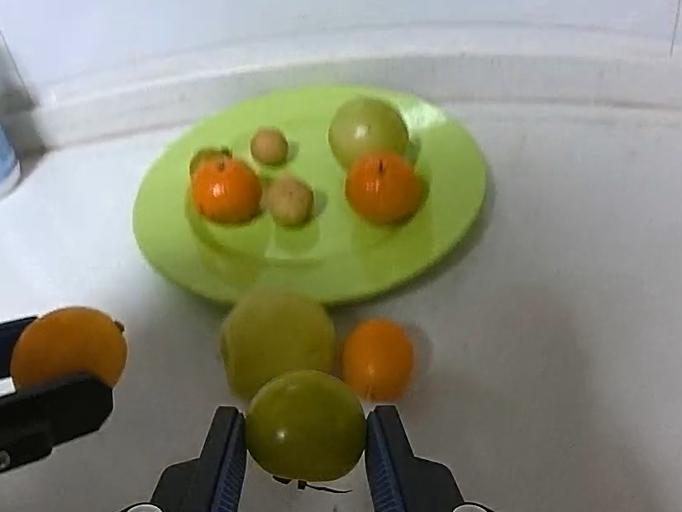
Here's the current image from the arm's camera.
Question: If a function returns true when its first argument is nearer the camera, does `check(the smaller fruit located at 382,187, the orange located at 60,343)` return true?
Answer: no

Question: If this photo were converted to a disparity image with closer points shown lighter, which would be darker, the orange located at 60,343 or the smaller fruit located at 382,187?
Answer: the smaller fruit

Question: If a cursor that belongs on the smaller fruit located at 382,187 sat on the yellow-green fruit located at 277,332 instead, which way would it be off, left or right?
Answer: left

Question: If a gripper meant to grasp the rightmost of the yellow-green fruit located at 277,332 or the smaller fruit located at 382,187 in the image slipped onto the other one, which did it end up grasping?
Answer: the yellow-green fruit

